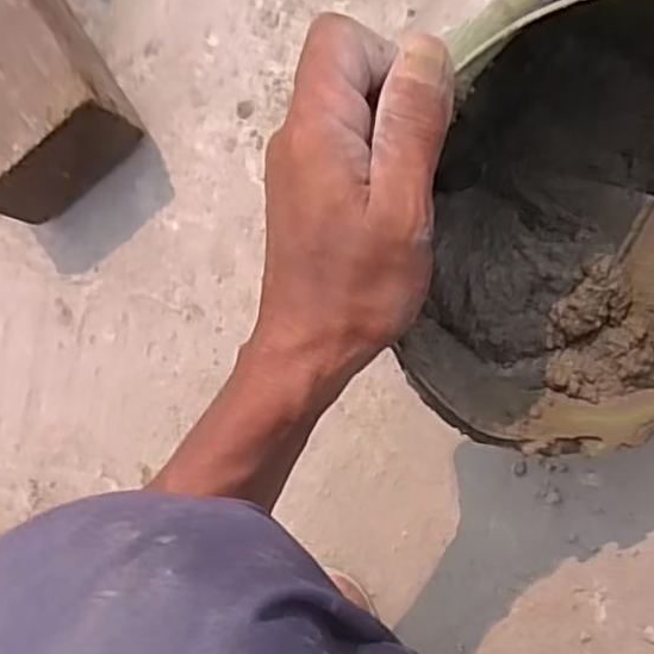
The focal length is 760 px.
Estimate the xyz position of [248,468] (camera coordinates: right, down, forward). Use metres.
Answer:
(-0.030, 0.058, 0.305)

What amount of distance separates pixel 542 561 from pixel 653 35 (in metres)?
0.350

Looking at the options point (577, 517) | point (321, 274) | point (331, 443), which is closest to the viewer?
point (321, 274)

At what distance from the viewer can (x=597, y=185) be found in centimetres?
44.2

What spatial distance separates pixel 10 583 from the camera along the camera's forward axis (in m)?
0.179

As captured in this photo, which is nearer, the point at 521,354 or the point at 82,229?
the point at 521,354

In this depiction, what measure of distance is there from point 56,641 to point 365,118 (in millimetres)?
213

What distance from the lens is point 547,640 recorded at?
512 millimetres

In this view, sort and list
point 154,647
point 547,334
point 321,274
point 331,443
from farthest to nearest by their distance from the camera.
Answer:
point 331,443 > point 547,334 > point 321,274 > point 154,647

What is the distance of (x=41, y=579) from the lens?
17.8 centimetres

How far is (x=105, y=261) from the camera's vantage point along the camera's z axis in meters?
0.638

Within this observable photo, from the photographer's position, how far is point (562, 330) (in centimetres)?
42.1

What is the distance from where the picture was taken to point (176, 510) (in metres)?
0.202

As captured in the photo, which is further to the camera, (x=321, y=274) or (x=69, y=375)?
(x=69, y=375)

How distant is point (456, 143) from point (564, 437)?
0.625 feet

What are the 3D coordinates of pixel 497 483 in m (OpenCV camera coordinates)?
(0.126, 0.116, 0.537)

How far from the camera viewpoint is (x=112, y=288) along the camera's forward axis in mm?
634

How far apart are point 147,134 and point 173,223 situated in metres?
0.070

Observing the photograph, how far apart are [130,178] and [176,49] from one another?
4.08 inches

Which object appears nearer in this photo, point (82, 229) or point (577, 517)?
point (577, 517)

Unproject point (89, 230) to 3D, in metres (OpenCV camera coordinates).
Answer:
(-0.177, -0.069, 0.644)

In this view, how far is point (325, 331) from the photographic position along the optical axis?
298 mm

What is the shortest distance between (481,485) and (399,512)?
6.5 cm
